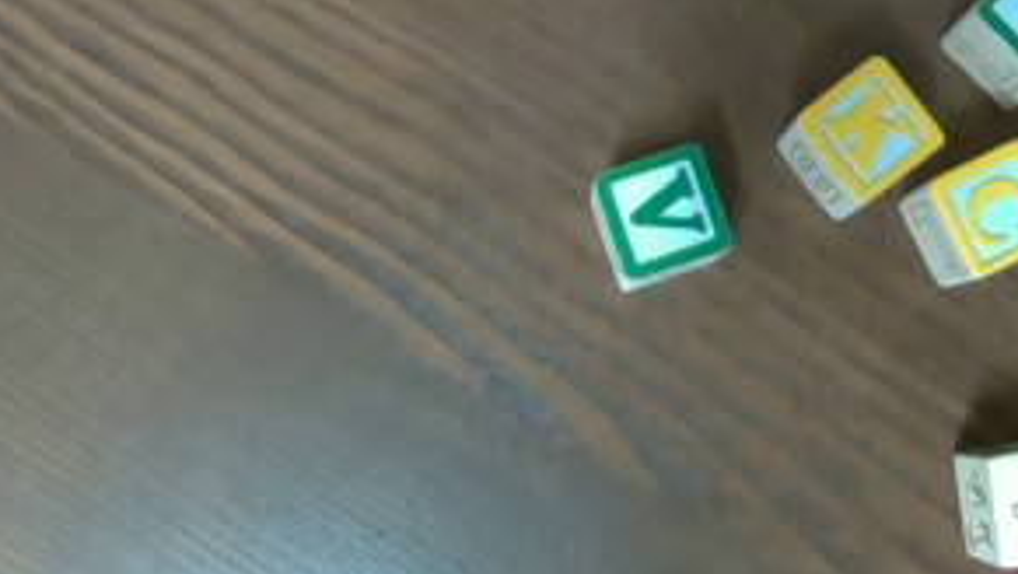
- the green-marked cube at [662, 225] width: 1.3 inches.
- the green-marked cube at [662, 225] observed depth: 11.9 inches.
